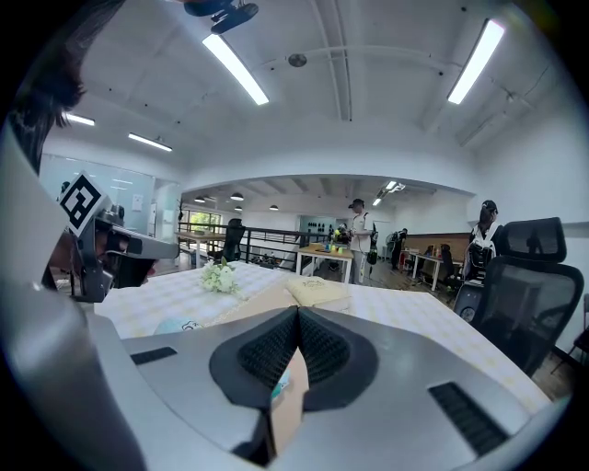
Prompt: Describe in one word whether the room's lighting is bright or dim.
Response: Bright

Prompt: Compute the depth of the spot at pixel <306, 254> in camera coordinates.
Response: 6.4 feet

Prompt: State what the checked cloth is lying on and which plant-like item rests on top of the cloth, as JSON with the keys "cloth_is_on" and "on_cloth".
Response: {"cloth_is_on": "table", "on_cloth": "white and green flowers"}

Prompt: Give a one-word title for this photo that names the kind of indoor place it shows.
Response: Workspace

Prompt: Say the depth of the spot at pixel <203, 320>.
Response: 0.9 feet

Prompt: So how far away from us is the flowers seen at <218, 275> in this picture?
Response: 1.5 feet

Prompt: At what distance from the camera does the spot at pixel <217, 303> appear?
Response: 1.2 feet

